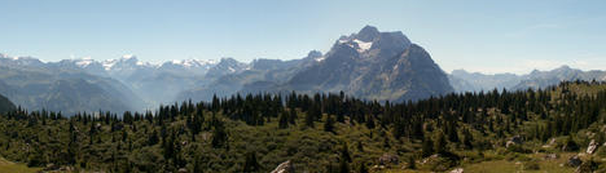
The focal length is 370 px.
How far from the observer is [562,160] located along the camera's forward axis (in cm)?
7994

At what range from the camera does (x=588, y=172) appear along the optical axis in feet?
212

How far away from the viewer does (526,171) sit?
252ft

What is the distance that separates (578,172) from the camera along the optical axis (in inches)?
2592

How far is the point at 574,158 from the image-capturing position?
73583 millimetres
